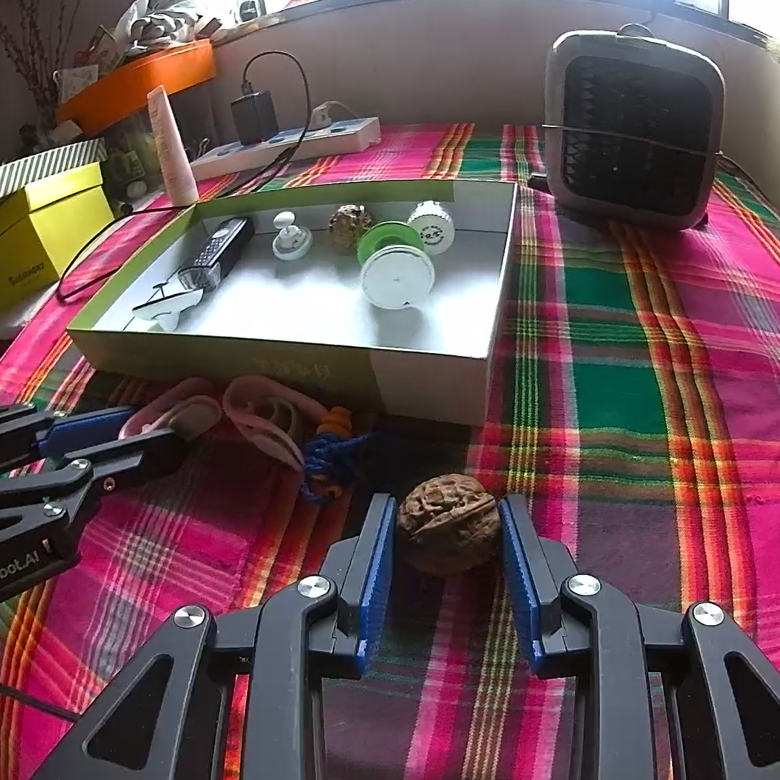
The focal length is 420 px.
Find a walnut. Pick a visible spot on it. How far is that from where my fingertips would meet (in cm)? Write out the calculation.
Where the fingertips would meet: pixel (446, 516), depth ~ 12.9 cm
Walnut: pixel (447, 521), depth ~ 10.7 cm
Forward = object depth - fingertip depth = 10.7 - 12.9 = -2.2 cm
Right of the fingertips ~ 0.0 cm
Down from the fingertips ~ -0.5 cm
Total distance = sqrt(forward**2 + right**2 + down**2) = sqrt((-2.2)**2 + 0.0**2 + (-0.5)**2) = 2.3 cm
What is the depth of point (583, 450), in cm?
14.2
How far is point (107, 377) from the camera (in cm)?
18.8
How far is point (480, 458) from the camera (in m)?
0.144
